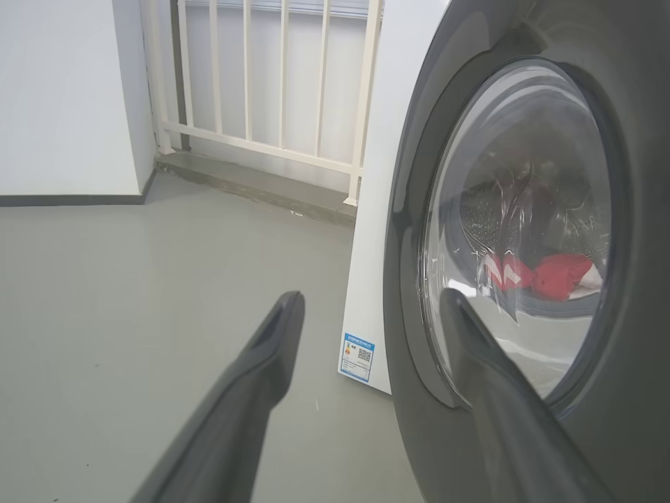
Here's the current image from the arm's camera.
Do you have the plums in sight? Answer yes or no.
no
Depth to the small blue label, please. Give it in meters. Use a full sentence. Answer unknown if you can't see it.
In this image, the depth of the small blue label is roughly 0.71 meters.
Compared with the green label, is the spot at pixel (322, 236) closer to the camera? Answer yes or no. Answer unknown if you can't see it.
unknown
